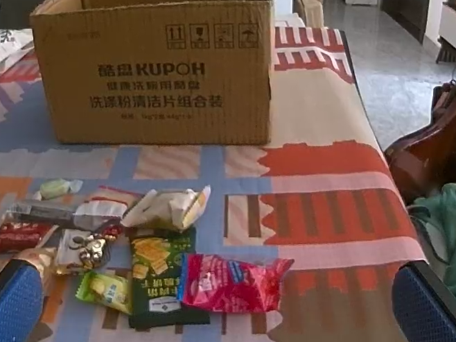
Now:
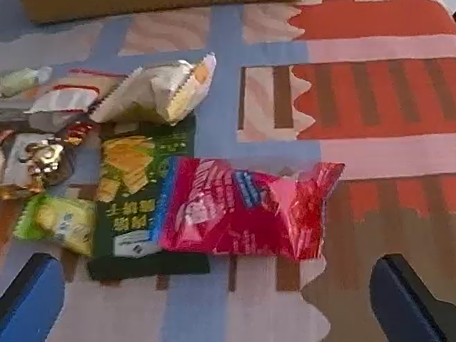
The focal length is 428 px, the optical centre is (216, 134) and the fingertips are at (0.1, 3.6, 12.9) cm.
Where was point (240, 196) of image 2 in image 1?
[231, 276]
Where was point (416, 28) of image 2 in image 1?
[349, 167]
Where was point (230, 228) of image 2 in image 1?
[224, 295]
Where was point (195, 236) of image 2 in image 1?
[204, 298]
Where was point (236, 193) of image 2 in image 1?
[229, 274]
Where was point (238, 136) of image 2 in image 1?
[224, 241]
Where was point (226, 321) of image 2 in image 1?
out of view
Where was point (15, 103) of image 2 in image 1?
[57, 205]
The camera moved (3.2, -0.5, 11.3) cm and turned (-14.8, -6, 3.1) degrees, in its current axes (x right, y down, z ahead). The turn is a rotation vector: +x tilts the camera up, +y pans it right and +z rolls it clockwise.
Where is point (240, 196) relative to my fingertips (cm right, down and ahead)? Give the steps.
Match in image 1: (231, 276)
Lens distortion: small
Without the rotation = (231, 276) rotated by (14.8, 6, -3.1) degrees = (279, 159)
Parallax in x = 279 − 240 = 39 px
Pixels from centre = 279 − 216 = 63 px
Depth = (focal length × move right − pixels from centre × move ahead) ÷ parallax = (428 × 3.2 − 63 × 11.3) ÷ 39 = (1369.6 − 711.9) ÷ 39 = 657.7 ÷ 39 = 16.9 cm
Right of the camera = (x − centre x) × depth ÷ focal length = (240 − 216) × 16.9 ÷ 428 = 0.9 cm
Down from the camera = (y − centre y) × depth ÷ focal length = (196 − 134) × 16.9 ÷ 428 = 2.4 cm
From the fingertips = (right, down, depth) − fingertips = (0.9, 2.4, 16.9) − (0.1, 3.6, 12.9) = (0.8, -1.2, 4.0) cm
Between the fingers? no
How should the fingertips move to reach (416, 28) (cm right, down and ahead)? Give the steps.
Match in image 1: (349, 167)
Lens distortion: too large to triangulate
Estimated depth ≈ 26.2 cm
Right of the camera ≈ 13.5 cm
Down from the camera ≈ -7.2 cm
From the fingertips = (right, down, depth) − fingertips = (13.5, -7.2, 26.2) − (0.1, 3.6, 12.9) = (13.4, -10.8, 13.3) cm
Between the fingers? no
